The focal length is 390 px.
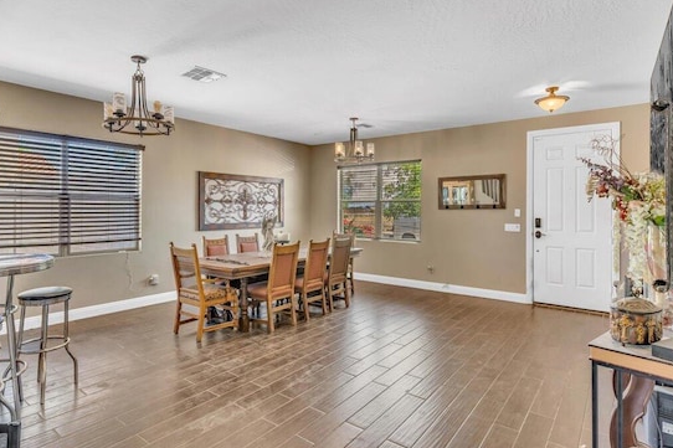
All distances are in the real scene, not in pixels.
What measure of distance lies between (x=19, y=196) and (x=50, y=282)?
0.97 m

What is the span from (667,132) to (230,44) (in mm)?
2769

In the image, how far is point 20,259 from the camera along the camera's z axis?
2.12 meters

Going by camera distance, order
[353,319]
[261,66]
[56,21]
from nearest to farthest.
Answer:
[56,21], [261,66], [353,319]

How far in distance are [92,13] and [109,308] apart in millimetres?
3528

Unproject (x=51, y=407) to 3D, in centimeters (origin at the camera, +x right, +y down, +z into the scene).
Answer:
(-185, 119, 252)

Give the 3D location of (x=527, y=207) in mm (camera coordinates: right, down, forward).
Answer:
(2620, -226, 5502)

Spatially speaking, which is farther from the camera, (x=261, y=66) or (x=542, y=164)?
(x=542, y=164)

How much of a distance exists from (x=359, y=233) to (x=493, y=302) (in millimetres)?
2577

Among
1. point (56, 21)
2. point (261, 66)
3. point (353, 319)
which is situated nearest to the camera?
point (56, 21)

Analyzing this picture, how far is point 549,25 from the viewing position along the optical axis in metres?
2.77

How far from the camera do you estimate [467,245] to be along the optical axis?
19.8 ft

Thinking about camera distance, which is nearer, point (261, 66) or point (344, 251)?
point (261, 66)

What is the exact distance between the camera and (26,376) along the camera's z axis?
2985 millimetres

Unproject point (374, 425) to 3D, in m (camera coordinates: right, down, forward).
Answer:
(0.23, 1.21, 2.40)

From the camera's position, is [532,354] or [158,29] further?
[532,354]

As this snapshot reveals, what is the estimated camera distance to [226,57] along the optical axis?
10.8 ft

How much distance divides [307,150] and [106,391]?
567 cm

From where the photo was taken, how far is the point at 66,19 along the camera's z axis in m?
2.57

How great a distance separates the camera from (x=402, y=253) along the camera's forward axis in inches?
263

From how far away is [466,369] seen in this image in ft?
10.7

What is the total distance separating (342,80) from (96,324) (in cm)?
376

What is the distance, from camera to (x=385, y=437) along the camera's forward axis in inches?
89.5
